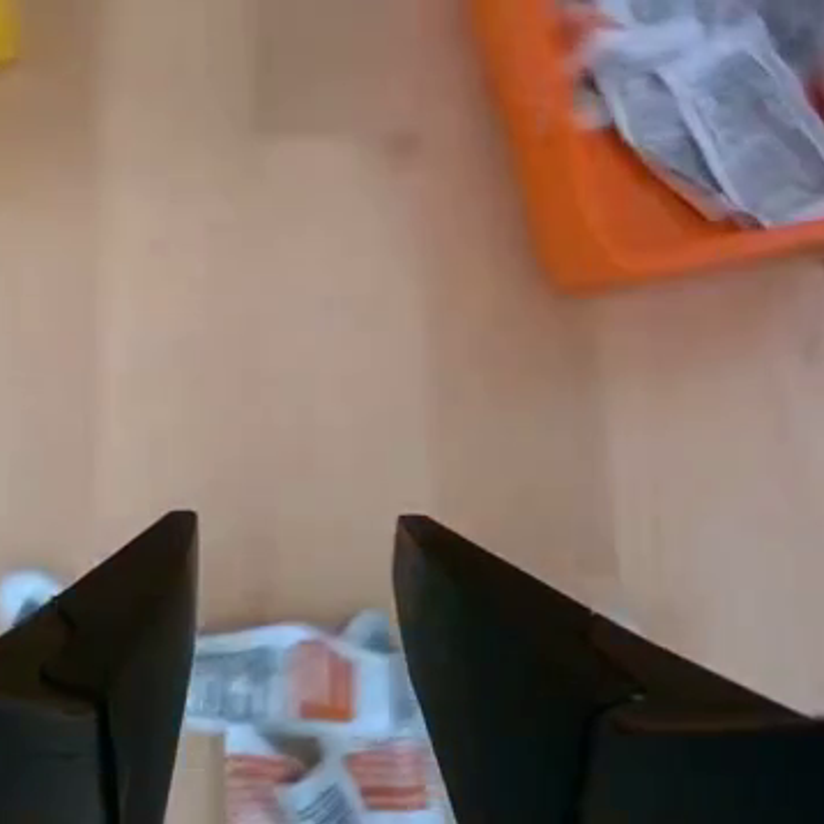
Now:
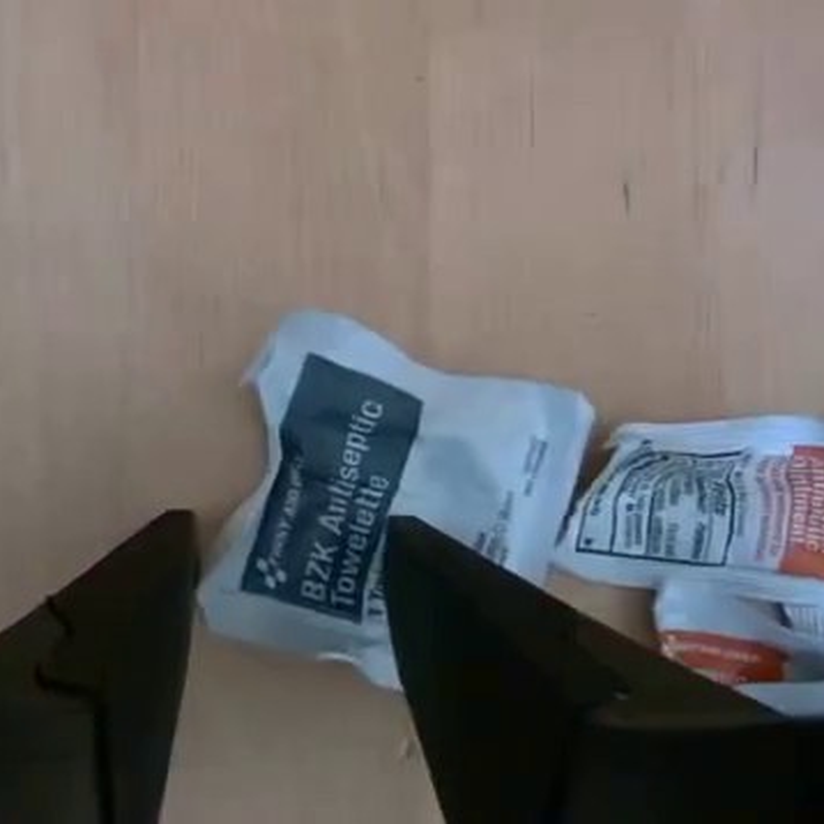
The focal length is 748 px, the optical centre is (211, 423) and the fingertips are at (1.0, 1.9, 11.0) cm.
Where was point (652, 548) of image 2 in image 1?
[222, 708]
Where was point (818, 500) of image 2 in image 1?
[315, 675]
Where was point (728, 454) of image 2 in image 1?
[252, 651]
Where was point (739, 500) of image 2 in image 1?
[263, 677]
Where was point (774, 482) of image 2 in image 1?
[285, 665]
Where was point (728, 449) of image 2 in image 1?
[251, 648]
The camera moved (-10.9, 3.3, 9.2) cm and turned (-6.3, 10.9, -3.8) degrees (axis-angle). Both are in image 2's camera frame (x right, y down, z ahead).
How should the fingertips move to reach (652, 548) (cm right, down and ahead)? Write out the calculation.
In image 1: (222, 708)
Lens distortion: small
Without the rotation = (222, 708) rotated by (6.3, -10.9, 3.8) degrees = (64, 617)
Disparity in x = 64 - 652 = -588 px
Pixels from centre = 64 - 211 = -147 px
Depth = (focal length * move right - pixels from centre * move ahead) / disparity = (748 * (-10.9) - (-147) * 9.2) / (-588) = (-8153.2 - (-1352.4)) / (-588) = -6800.8 / (-588) = 11.6 cm
Right of the camera = (x - centre x) * depth / focal length = (652 - 211) * 11.6 / 748 = 6.8 cm
Down from the camera = (y - centre y) * depth / focal length = (548 - 423) * 11.6 / 748 = 1.9 cm
Offset = (right, down, depth) - fingertips = (6.8, 1.9, 11.6) - (1.0, 1.9, 11.0) = (5.8, 0.0, 0.6) cm
Between the fingers? no
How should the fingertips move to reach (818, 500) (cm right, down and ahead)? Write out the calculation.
In image 1: (315, 675)
Lens distortion: small
Without the rotation = (315, 675) rotated by (6.3, -10.9, 3.8) degrees = (157, 586)
Disparity in x = 157 - 818 = -661 px
Pixels from centre = 157 - 211 = -54 px
Depth = (focal length * move right - pixels from centre * move ahead) / disparity = (748 * (-10.9) - (-54) * 9.2) / (-661) = (-8153.2 - (-496.8)) / (-661) = -7656.4 / (-661) = 11.6 cm
Right of the camera: about 9.6 cm
Down from the camera: about 1.2 cm
Offset = (right, down, depth) - fingertips = (9.6, 1.2, 11.6) - (1.0, 1.9, 11.0) = (8.6, -0.7, 0.6) cm
Between the fingers? no
